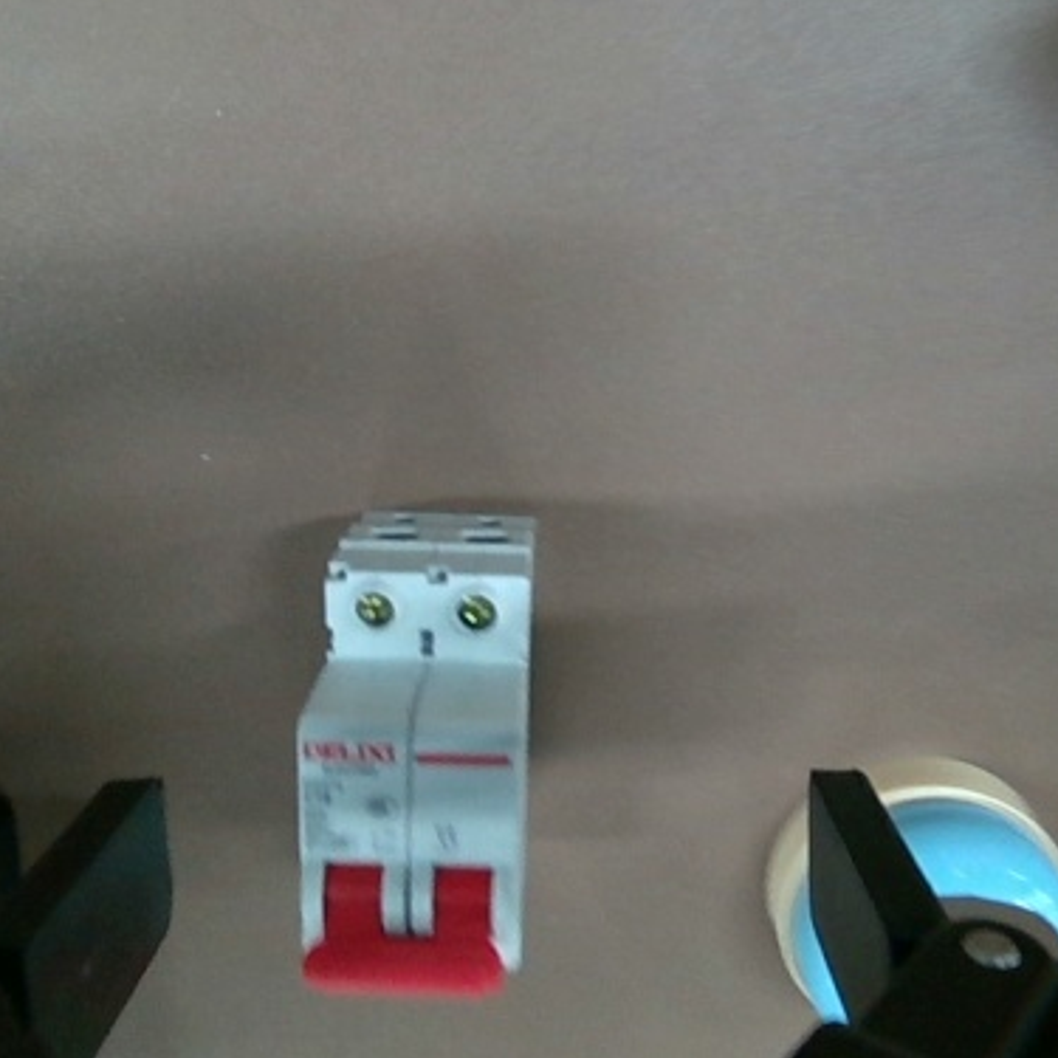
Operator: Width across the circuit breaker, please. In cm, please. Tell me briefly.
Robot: About 3.7 cm.
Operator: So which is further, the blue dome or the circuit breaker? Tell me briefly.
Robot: The blue dome lies farther out.
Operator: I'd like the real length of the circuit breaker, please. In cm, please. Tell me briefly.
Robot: About 8.4 cm, I think.
